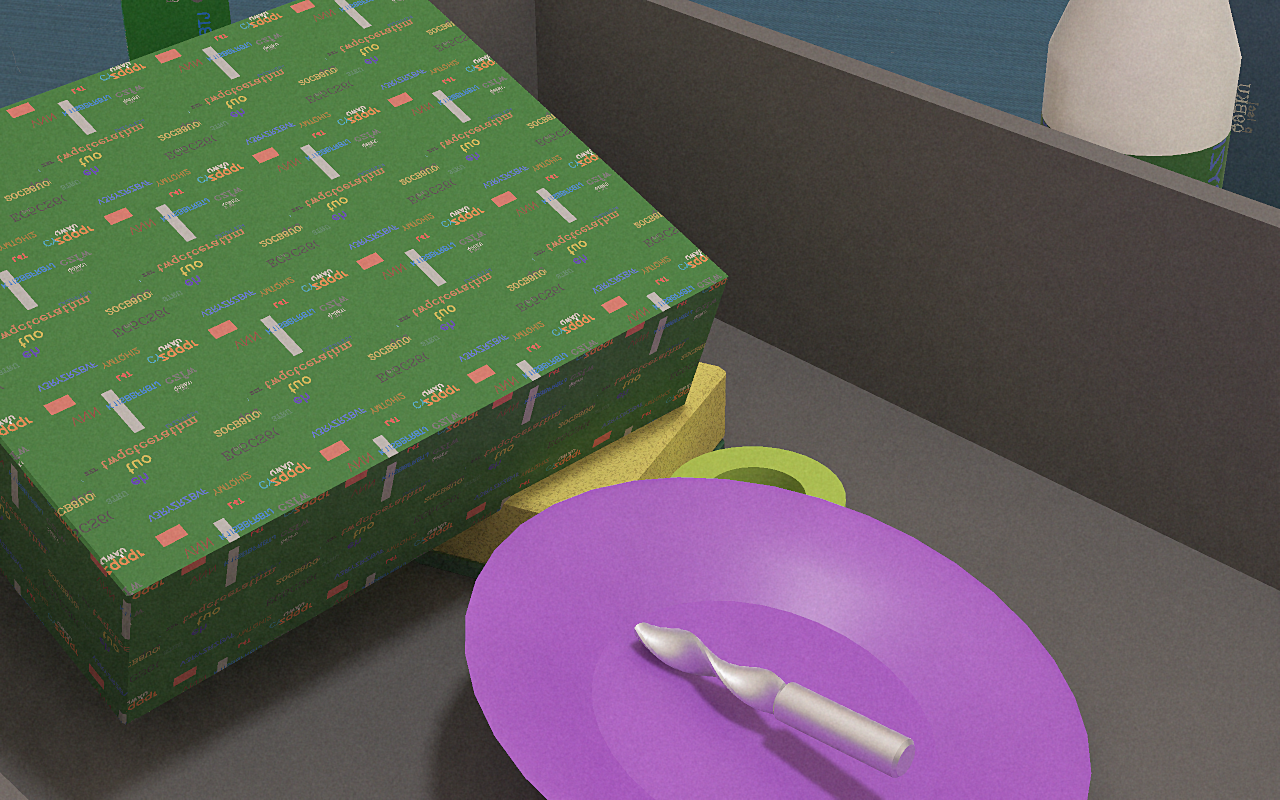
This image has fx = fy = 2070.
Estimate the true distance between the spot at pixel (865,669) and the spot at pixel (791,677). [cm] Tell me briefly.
Straight line: 2.4 cm.
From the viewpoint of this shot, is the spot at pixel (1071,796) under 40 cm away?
No.
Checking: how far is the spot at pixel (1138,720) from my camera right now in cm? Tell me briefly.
Roughly 58.5 cm from the viewpoint.
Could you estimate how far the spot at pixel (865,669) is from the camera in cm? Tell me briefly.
The camera is 58.8 cm from the spot at pixel (865,669).
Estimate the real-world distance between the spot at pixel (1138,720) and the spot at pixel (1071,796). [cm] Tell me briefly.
The distance is about 5.4 cm.
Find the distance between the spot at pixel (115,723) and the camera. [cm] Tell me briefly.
58.6 cm.
